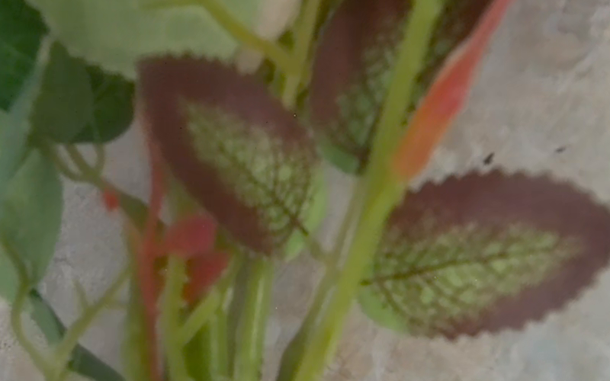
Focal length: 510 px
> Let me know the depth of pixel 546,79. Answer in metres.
Around 0.122 meters
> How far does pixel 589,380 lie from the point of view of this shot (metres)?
Around 0.108 meters
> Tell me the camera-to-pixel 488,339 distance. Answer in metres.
Around 0.113 meters
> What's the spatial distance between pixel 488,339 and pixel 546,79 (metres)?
Around 0.051 meters
